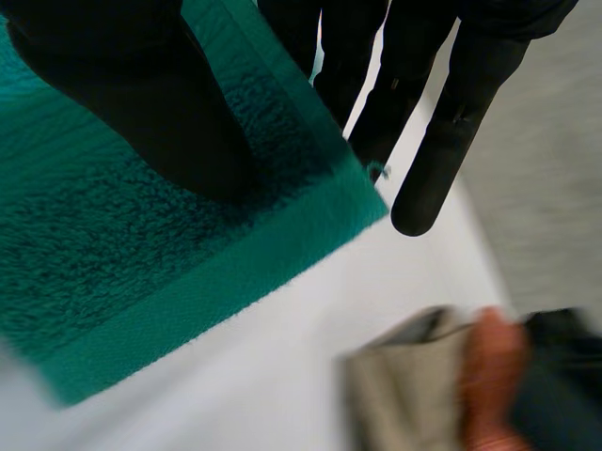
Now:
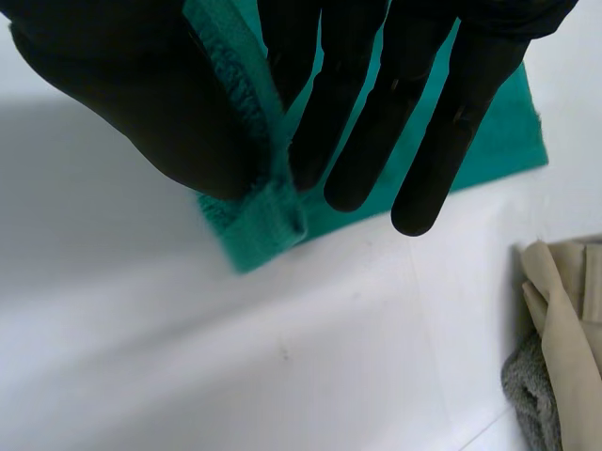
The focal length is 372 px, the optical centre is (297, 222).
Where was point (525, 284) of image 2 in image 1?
[356, 404]
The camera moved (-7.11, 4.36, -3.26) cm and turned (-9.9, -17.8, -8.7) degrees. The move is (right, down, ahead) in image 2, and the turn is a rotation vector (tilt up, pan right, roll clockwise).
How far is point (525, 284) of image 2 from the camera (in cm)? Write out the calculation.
Same point in image 1: (356, 404)
Lens distortion: small
With the camera's turn undone = (356, 404) rotated by (9.9, 17.8, 8.7) degrees = (450, 357)
Disparity in x = 450 - 525 = -75 px
Pixels from centre = 450 - 297 = 153 px
Depth = (focal length * move right - pixels from centre * move ahead) / disparity = (372 * (-7.11) - 153 * (-3.26)) / (-75) = (-2644.92 - (-498.78)) / (-75) = -2146.14 / (-75) = 28.6 cm
